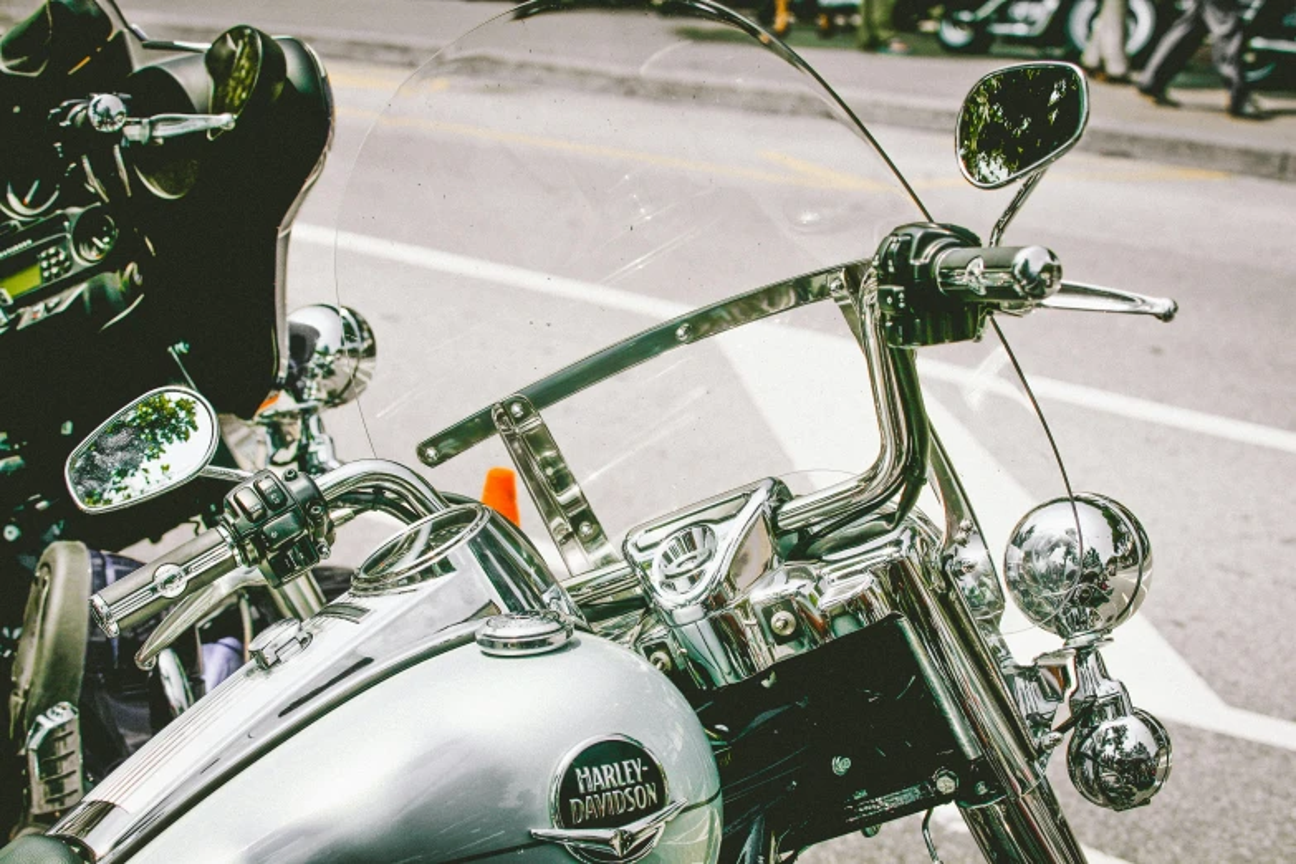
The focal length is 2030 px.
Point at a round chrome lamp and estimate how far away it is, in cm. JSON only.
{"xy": [1078, 566], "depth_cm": 154.2}
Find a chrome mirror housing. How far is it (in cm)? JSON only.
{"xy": [143, 451], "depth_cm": 156.9}
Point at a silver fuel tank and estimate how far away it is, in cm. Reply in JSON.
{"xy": [424, 729], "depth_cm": 136.0}
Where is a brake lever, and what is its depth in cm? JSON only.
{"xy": [138, 128], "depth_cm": 196.5}
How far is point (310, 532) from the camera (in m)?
1.50
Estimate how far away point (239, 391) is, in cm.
220.6
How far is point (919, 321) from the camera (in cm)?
144.5
